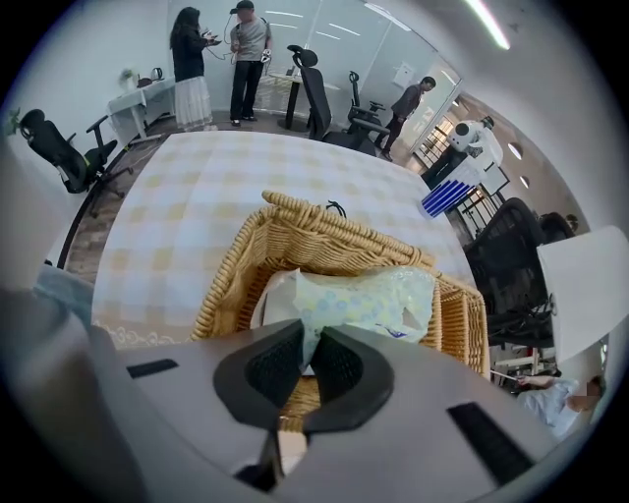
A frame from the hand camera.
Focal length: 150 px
| nearer of the point at <179, 187> and the point at <411, 163> | The point at <179, 187>. |
| depth to the point at <196, 155> | 21.8 centimeters. |
| depth to the point at <448, 230> | 35.8 centimeters. |
| depth reading for the point at <201, 217> | 17.4 centimeters. |
